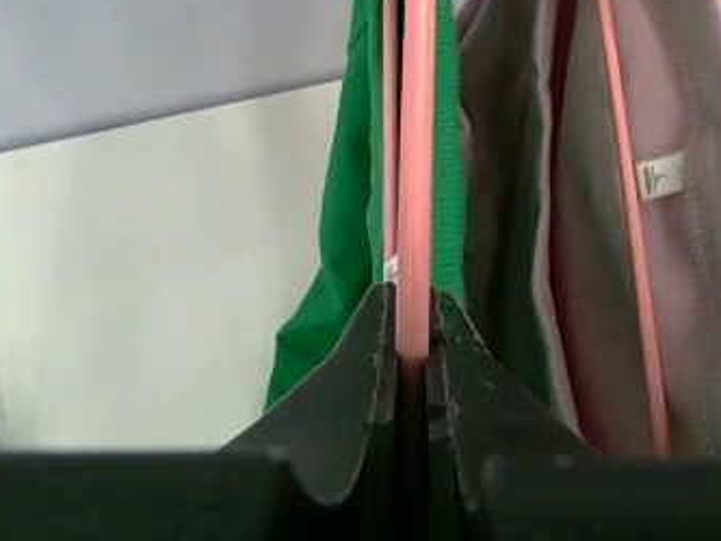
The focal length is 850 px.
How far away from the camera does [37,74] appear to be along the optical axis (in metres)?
0.505

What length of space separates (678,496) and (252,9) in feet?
1.623

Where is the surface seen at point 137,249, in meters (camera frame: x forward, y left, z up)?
(0.542, 0.139, 0.014)

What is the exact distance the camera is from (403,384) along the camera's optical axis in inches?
4.10

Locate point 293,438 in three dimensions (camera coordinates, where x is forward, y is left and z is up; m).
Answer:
(0.085, 0.006, -0.016)

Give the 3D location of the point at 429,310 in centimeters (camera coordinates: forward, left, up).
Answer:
(13.0, -1.1, -0.6)

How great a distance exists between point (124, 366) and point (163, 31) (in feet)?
0.652

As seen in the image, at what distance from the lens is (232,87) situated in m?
0.565

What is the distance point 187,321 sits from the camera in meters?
0.525

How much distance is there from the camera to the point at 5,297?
21.00 inches

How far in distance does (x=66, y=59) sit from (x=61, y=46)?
1.2 centimetres

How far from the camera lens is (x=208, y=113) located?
0.574 meters

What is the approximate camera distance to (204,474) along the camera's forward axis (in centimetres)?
3.5

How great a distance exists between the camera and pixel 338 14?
0.515 meters

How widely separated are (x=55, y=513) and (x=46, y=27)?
0.483 meters

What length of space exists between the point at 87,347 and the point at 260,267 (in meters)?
0.112

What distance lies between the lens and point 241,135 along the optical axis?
0.567 m

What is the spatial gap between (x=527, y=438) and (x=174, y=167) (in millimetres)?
503
